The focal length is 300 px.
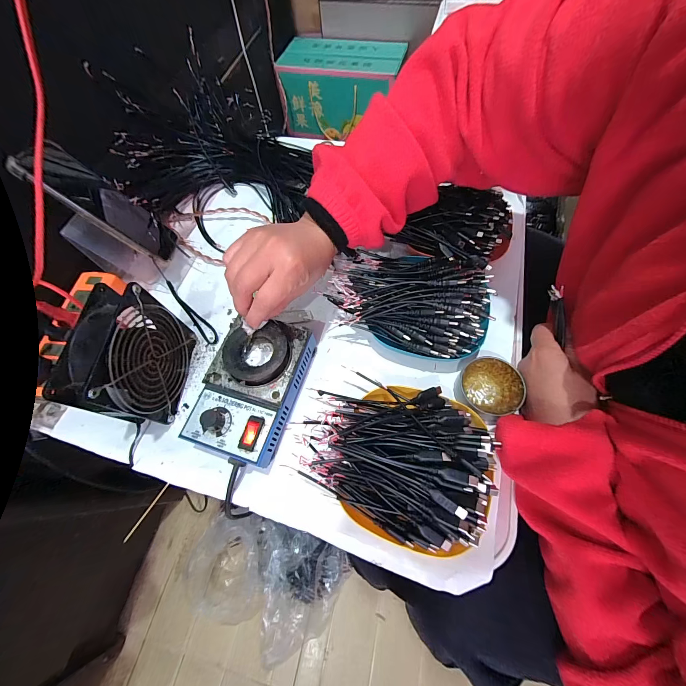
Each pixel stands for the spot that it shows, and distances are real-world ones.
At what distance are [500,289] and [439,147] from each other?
7.60 inches

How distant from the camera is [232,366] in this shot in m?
0.302

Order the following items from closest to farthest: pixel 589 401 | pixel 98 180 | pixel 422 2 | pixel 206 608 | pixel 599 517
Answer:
pixel 599 517
pixel 589 401
pixel 98 180
pixel 206 608
pixel 422 2

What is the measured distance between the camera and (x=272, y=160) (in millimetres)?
471

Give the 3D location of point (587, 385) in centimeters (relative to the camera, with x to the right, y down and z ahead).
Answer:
(21.6, 3.8, 26.2)

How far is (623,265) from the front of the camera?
221 millimetres

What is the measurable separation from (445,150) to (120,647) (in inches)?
43.51

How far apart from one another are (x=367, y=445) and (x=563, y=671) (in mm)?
223

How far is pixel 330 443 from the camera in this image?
264mm

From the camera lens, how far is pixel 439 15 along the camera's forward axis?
705 millimetres

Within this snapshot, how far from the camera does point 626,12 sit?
0.173 metres

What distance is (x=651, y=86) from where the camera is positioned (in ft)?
0.544

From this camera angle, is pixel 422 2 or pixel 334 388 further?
pixel 422 2

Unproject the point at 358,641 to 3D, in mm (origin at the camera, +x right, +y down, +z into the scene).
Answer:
(33, 651, 647)

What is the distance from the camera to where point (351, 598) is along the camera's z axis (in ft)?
2.229

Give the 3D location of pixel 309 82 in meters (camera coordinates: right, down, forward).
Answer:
(-0.087, -0.688, 0.783)

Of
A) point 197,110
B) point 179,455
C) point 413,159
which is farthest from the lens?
point 197,110

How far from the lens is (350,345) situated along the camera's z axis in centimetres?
37.2

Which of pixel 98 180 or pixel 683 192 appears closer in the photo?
pixel 683 192

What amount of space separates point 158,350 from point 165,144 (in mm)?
394

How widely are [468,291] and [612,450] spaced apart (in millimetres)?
178

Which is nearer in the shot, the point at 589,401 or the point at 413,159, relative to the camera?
the point at 589,401

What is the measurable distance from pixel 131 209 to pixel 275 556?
0.652m
